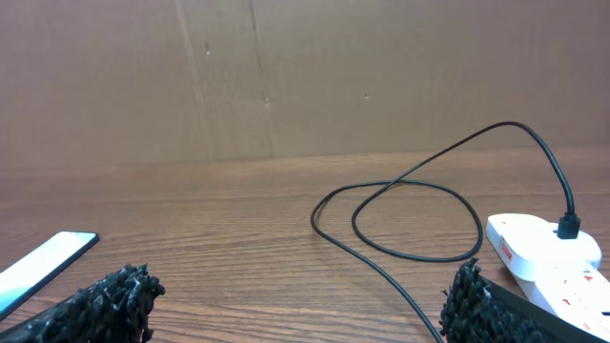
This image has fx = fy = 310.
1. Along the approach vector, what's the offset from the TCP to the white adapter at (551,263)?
approximately 5.5 inches
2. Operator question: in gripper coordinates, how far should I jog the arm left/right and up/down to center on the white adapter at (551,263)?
right by 8.5 inches, then down by 4.5 inches
